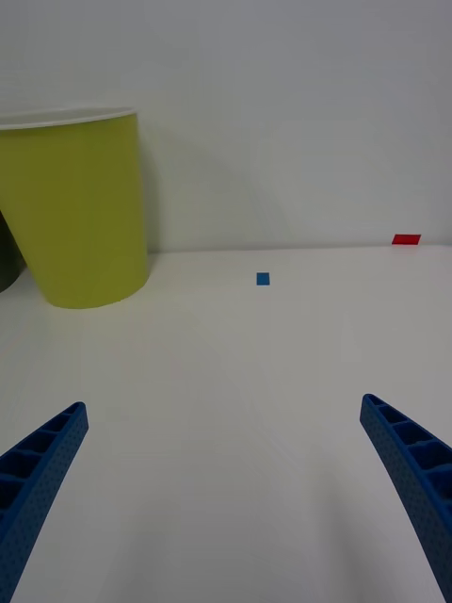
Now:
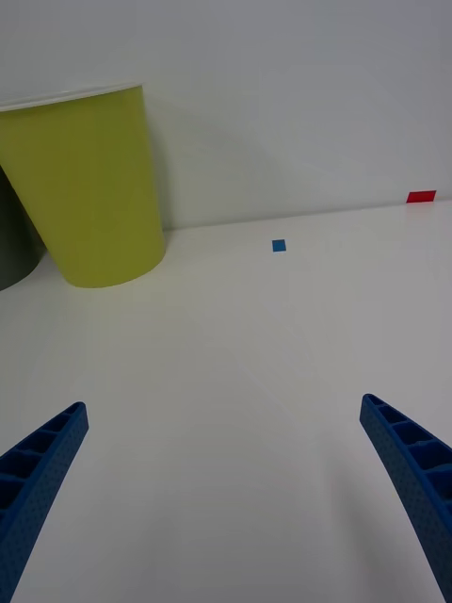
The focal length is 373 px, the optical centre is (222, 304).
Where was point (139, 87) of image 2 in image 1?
[134, 114]
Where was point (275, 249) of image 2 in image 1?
[259, 281]
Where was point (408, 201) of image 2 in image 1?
[393, 242]
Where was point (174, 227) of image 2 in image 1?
[159, 251]
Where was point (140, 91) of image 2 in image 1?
[135, 119]
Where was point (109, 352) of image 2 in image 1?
[82, 381]
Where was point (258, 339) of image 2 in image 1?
[235, 378]
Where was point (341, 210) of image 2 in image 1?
[328, 246]
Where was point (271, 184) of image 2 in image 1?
[261, 215]
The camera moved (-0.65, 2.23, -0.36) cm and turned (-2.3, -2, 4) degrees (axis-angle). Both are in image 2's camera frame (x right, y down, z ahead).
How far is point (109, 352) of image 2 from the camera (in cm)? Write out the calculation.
In image 1: (82, 381)
Lens distortion: small
Corrected for the turn = (82, 381) rotated by (2.3, 2, -4) degrees = (103, 374)
Shift in y = 374 − 352 = 22 px
Pixels from centre = 374 − 304 = 70 px
Depth = (focal length × move down − pixels from centre × move ahead) ÷ shift = (373 × 2.23 − 70 × (-0.36)) ÷ 22 = (831.79 − (-25.2)) ÷ 22 = 856.99 ÷ 22 = 39.0 cm
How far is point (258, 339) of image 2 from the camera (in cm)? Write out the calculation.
In image 1: (235, 378)
Lens distortion: small
Corrected for the turn = (235, 378) rotated by (2.3, 2, -4) degrees = (252, 361)
Shift in y = 361 − 339 = 22 px
Pixels from centre = 361 − 304 = 57 px
Depth = (focal length × move down − pixels from centre × move ahead) ÷ shift = (373 × 2.23 − 57 × (-0.36)) ÷ 22 = (831.79 − (-20.52)) ÷ 22 = 852.31 ÷ 22 = 38.7 cm
